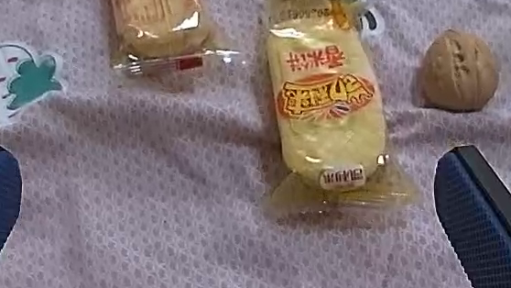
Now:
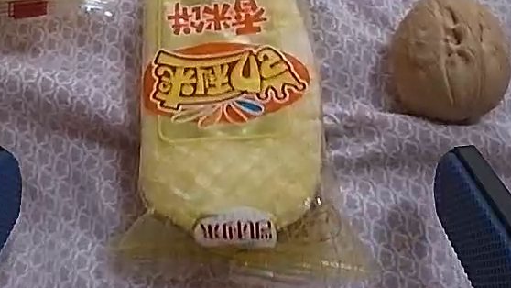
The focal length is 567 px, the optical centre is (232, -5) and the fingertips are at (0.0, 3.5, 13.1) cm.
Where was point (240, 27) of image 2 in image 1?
[330, 64]
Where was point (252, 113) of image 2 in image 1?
[344, 112]
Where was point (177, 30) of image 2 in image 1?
[293, 69]
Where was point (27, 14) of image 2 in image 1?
[189, 66]
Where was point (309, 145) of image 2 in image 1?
[378, 127]
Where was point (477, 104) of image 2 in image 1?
[477, 99]
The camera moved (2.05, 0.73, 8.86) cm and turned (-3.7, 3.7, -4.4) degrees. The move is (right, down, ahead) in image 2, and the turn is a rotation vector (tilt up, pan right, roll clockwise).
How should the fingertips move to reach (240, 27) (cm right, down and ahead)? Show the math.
Same point in image 1: (330, 64)
Lens distortion: small
Corrected for the turn = (330, 64) rotated by (3.7, -3.7, 4.4) degrees = (288, 32)
Disparity in x = 288 - 240 = 48 px
Pixels from centre = 288 - 232 = 56 px
Depth = (focal length * move right - pixels from centre * move ahead) / disparity = (567 * 2.05 - 56 * 8.86) / 48 = (1162.35 - 496.16) / 48 = 666.19 / 48 = 13.9 cm
Right of the camera = (x - centre x) * depth / focal length = (240 - 232) * 13.9 / 567 = 0.2 cm
Down from the camera = (y - centre y) * depth / focal length = (27 - (-5)) * 13.9 / 567 = 0.8 cm
From the fingertips = (right, down, depth) - fingertips = (0.2, 0.8, 13.9) - (0.0, 3.5, 13.1) = (0.2, -2.7, 0.8) cm
If I closed now, would that point be between the fingertips? no
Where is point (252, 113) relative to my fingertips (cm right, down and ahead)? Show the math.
Same point in image 1: (344, 112)
Lens distortion: small
Corrected for the turn = (344, 112) rotated by (3.7, -3.7, 4.4) degrees = (298, 80)
Disparity in x = 298 - 252 = 46 px
Pixels from centre = 298 - 232 = 66 px
Depth = (focal length * move right - pixels from centre * move ahead) / disparity = (567 * 2.05 - 66 * 8.86) / 46 = (1162.35 - 584.76) / 46 = 577.59 / 46 = 12.6 cm
Right of the camera = (x - centre x) * depth / focal length = (252 - 232) * 12.6 / 567 = 0.4 cm
Down from the camera = (y - centre y) * depth / focal length = (113 - (-5)) * 12.6 / 567 = 2.6 cm
From the fingertips = (right, down, depth) - fingertips = (0.4, 2.6, 12.6) - (0.0, 3.5, 13.1) = (0.4, -0.9, -0.5) cm
If I closed now, would that point be between the fingertips? yes
